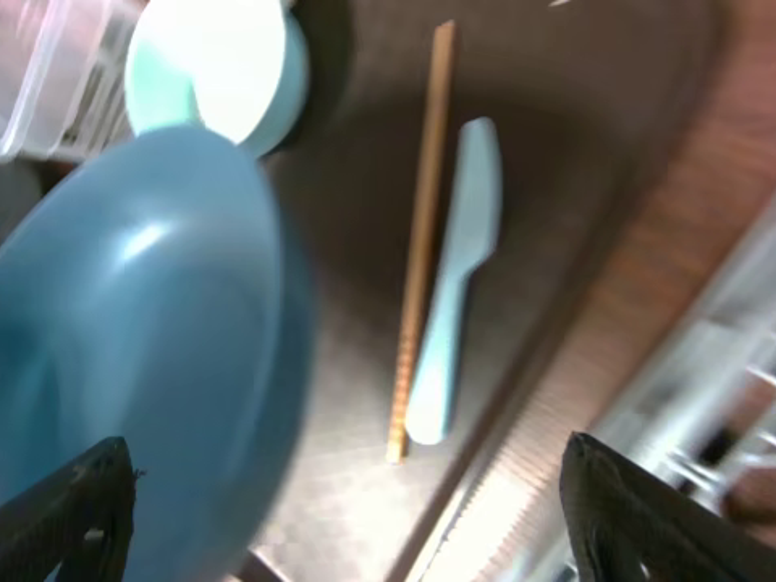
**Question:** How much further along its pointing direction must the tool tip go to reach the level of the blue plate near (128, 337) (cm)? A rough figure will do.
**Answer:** Approximately 11 cm.

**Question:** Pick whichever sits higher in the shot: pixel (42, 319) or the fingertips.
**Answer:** Pixel (42, 319) is higher in the shot.

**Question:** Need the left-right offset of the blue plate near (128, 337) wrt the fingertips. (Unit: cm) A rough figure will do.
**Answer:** Just about 9 cm left.

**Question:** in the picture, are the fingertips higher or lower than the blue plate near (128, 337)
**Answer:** The fingertips are lower in the picture.

